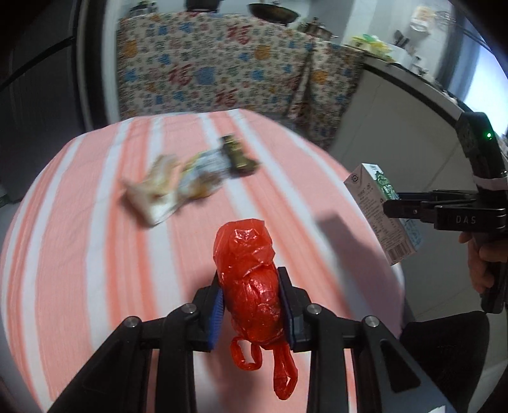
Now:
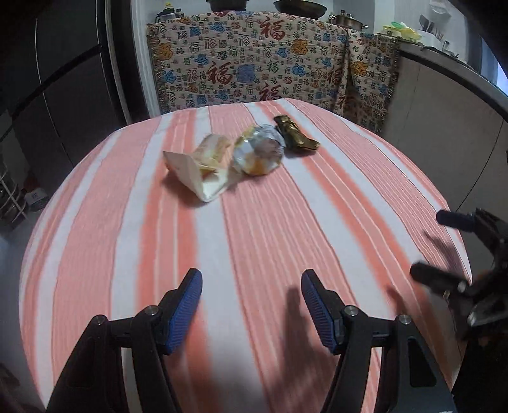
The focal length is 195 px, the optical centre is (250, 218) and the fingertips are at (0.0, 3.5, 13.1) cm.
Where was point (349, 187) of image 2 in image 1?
[282, 208]
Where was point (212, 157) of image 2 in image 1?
[162, 182]
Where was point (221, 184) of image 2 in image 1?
[170, 207]
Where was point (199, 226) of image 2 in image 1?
[151, 246]
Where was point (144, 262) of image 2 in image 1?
[109, 280]
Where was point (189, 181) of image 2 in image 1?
[143, 206]
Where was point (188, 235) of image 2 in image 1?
[143, 255]
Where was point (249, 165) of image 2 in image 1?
[194, 190]
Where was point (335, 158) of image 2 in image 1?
[274, 177]
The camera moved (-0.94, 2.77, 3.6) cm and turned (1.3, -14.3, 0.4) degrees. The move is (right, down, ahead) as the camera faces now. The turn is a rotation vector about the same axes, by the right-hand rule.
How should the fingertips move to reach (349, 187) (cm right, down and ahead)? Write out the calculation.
Same point in image 1: (282, 208)
Lens distortion: too large to triangulate
Estimated depth ≈ 20.7 cm
Right of the camera ≈ 11.7 cm
Down from the camera ≈ -3.7 cm
Offset = (right, down, depth) - fingertips = (11.7, -3.7, 20.7) - (0.0, 3.5, 13.1) = (11.7, -7.2, 7.6) cm
Would the fingertips close on that exact spot? no
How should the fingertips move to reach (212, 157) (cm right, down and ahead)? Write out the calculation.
Same point in image 1: (162, 182)
Lens distortion: small
With the camera's turn undone = (162, 182) rotated by (-1.3, 14.3, -0.4) degrees = (216, 189)
Disparity in y = 189 - 157 = 32 px
Pixels from centre = 189 - 218 = -29 px
Depth = (focal length * move down - pixels from centre * move ahead) / disparity = (195 * 2.77 - (-29) * 3.6) / 32 = (540.15 - (-104.4)) / 32 = 644.55 / 32 = 20.1 cm
Right of the camera ≈ -4.2 cm
Down from the camera ≈ -6.7 cm
Offset = (right, down, depth) - fingertips = (-4.2, -6.7, 20.1) - (0.0, 3.5, 13.1) = (-4.2, -10.2, 7.0) cm
Would the fingertips close on that exact spot? no
